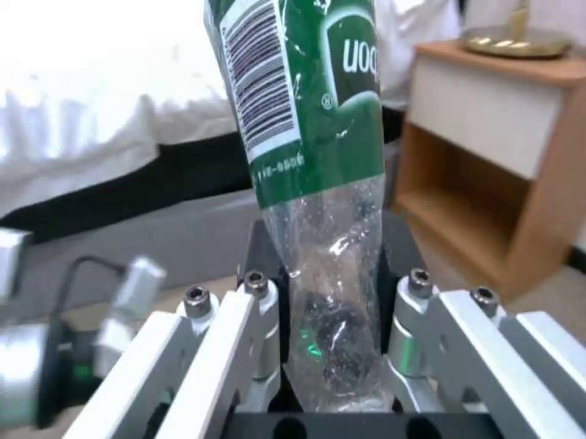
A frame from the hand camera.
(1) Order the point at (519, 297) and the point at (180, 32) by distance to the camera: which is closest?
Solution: The point at (180, 32)
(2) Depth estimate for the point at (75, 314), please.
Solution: Around 76.7 cm
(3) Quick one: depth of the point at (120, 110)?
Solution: Around 56.8 cm
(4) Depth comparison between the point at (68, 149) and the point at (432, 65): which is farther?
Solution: The point at (432, 65)
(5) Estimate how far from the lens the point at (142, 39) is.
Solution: Around 56.5 cm
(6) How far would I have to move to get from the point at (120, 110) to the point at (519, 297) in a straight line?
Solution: Around 101.8 cm
